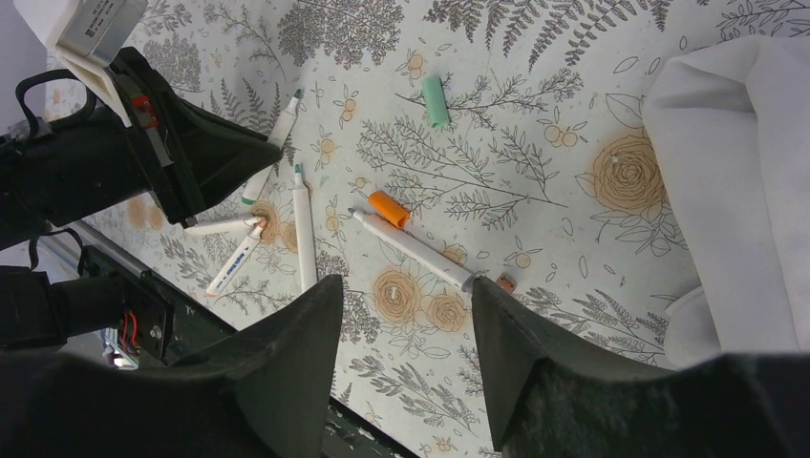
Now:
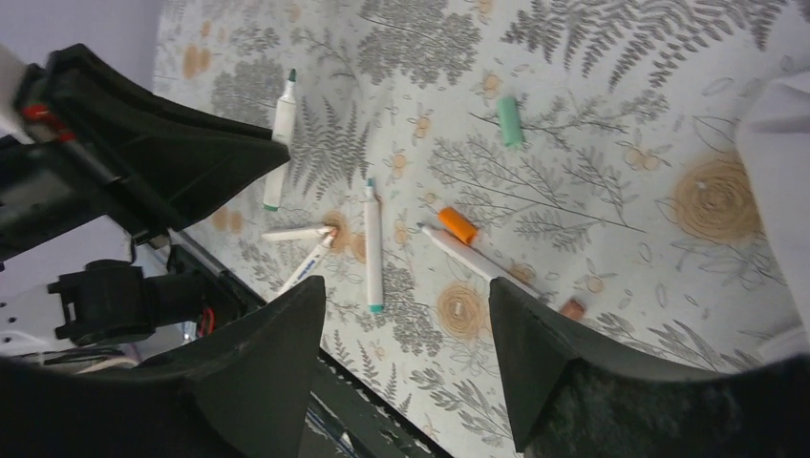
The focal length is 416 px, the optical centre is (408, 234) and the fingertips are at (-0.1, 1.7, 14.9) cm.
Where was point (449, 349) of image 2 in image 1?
[387, 335]
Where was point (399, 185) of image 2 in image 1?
[328, 170]
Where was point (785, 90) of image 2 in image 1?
[682, 67]
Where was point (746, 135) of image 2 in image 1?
[651, 110]
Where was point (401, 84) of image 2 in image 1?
[325, 65]
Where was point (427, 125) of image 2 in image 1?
[353, 107]
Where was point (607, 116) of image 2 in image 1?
[528, 95]
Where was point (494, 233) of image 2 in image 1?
[425, 215]
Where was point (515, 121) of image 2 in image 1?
[441, 101]
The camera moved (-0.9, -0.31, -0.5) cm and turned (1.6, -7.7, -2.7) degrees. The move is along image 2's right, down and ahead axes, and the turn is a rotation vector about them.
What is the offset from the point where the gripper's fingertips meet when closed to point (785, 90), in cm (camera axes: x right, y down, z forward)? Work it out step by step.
In image 1: (682, 67)
Lens distortion: small
With the camera's turn undone = (682, 67) rotated by (-1.6, 7.7, 2.7) degrees = (775, 79)
Shift in y = 79 − 90 = -11 px
Pixels from centre = 79 − 234 = -155 px
Depth = (focal length × move down − pixels from centre × move ahead) ÷ shift = (416 × (-0.31) − (-155) × (-0.5)) ÷ (-11) = (-128.96 − 77.5) ÷ (-11) = -206.46 ÷ (-11) = 18.8 cm
Right of the camera ≈ 17.3 cm
Down from the camera ≈ -6.6 cm
From the fingertips = (right, down, depth) − fingertips = (17.3, -6.6, 18.8) − (-0.1, 1.7, 14.9) = (17.4, -8.3, 3.9) cm
Between the fingers? no
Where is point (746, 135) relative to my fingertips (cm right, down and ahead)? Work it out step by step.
In image 1: (651, 110)
Lens distortion: small
With the camera's turn undone = (651, 110) rotated by (-1.6, 7.7, 2.7) degrees = (737, 125)
Shift in y = 125 − 135 = -10 px
Pixels from centre = 125 − 234 = -109 px
Depth = (focal length × move down − pixels from centre × move ahead) ÷ shift = (416 × (-0.31) − (-109) × (-0.5)) ÷ (-10) = (-128.96 − 54.5) ÷ (-10) = -183.46 ÷ (-10) = 18.3 cm
Right of the camera ≈ 15.1 cm
Down from the camera ≈ -4.5 cm
From the fingertips = (right, down, depth) − fingertips = (15.1, -4.5, 18.3) − (-0.1, 1.7, 14.9) = (15.2, -6.2, 3.4) cm
Between the fingers? no
